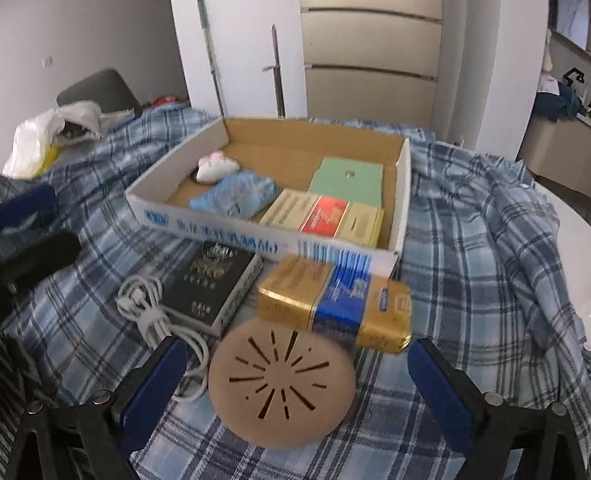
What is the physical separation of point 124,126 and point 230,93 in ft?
4.231

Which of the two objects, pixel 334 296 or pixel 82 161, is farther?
pixel 82 161

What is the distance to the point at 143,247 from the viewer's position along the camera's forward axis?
9.05 inches

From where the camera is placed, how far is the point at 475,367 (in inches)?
5.42

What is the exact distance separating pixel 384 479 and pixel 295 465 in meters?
0.050

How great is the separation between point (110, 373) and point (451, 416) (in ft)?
0.665

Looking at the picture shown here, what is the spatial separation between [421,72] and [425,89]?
0.228 feet

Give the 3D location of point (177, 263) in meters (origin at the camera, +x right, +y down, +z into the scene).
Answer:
(-0.098, 0.019, 0.215)

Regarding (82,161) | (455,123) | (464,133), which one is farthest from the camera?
(455,123)

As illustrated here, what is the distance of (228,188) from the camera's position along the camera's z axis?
22.8cm

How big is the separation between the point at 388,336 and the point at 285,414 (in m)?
0.065

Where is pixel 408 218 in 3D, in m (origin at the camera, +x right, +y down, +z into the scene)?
(0.106, -0.021, 0.242)

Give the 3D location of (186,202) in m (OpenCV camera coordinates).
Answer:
(-0.113, -0.041, 0.270)

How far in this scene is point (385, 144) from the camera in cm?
28.9

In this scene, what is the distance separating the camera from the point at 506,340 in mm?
144

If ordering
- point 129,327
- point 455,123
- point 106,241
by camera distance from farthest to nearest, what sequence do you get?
point 455,123
point 106,241
point 129,327

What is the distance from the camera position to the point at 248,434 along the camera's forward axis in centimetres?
11.0

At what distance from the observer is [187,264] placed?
0.188 metres

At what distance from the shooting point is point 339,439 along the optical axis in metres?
0.118

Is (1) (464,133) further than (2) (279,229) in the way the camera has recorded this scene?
Yes

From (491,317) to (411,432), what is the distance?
105 mm

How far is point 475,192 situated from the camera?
0.788ft
